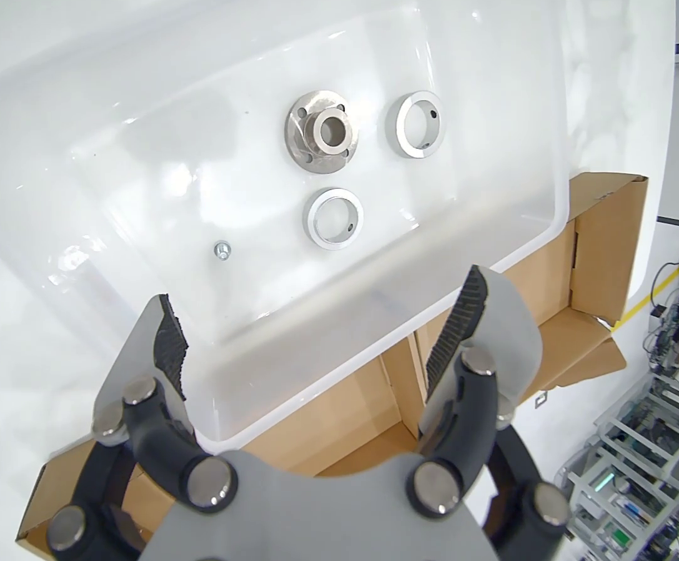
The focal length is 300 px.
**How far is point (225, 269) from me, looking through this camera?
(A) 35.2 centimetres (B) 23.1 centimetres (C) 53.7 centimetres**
(B) 23.1 centimetres

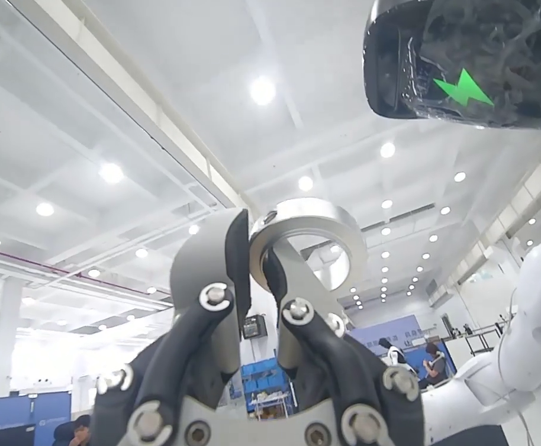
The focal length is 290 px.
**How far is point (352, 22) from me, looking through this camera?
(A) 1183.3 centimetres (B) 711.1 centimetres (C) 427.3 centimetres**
(C) 427.3 centimetres

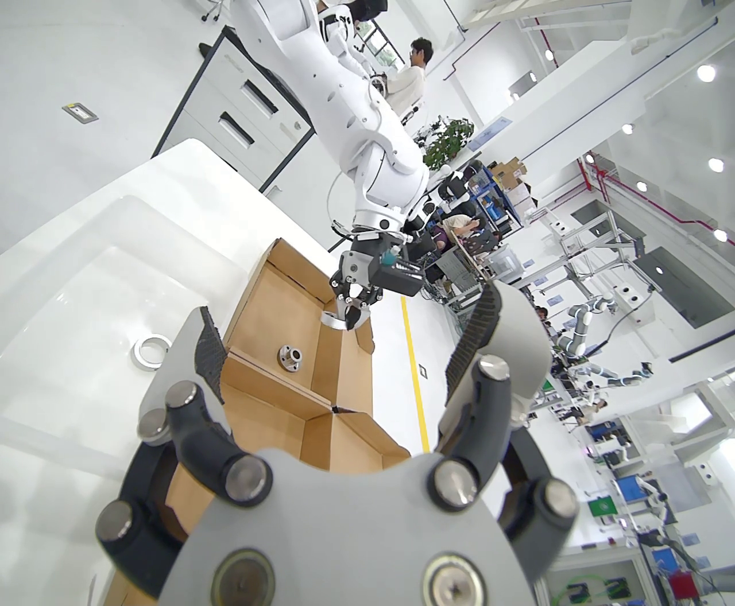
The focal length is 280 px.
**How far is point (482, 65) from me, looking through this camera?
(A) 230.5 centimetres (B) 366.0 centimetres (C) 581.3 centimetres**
(C) 581.3 centimetres

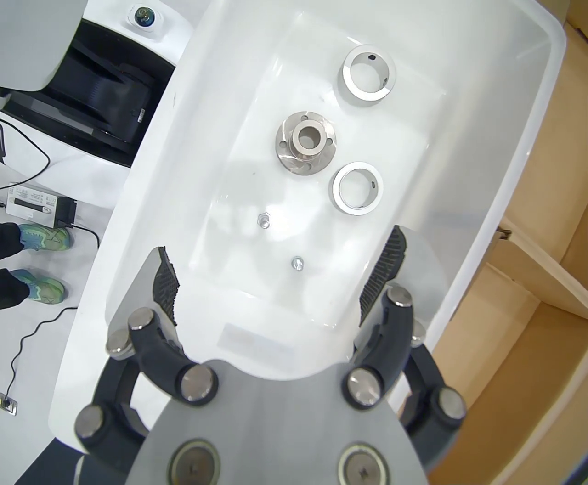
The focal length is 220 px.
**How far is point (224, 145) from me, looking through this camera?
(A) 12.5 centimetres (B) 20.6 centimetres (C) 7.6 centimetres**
(B) 20.6 centimetres

